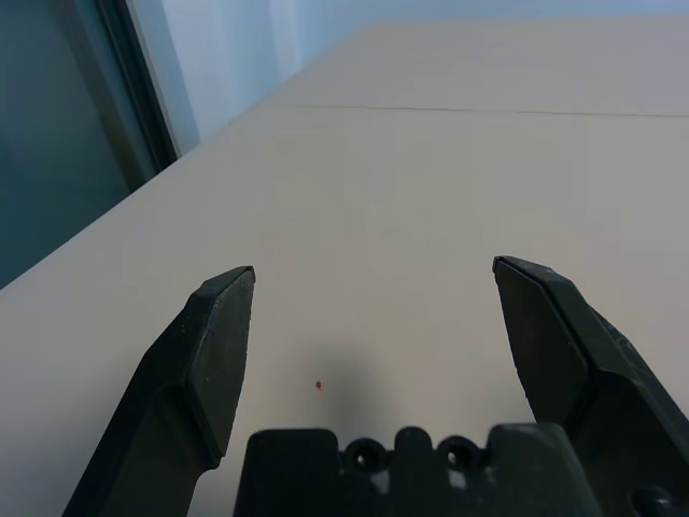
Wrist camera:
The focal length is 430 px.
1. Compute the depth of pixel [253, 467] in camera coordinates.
Approximately 6.2 cm.
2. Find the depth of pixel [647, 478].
Approximately 7.1 cm.
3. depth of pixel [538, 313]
Approximately 10.1 cm.
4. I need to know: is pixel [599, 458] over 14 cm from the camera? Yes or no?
No.
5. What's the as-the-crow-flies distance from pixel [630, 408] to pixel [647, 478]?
Approximately 1.1 cm.
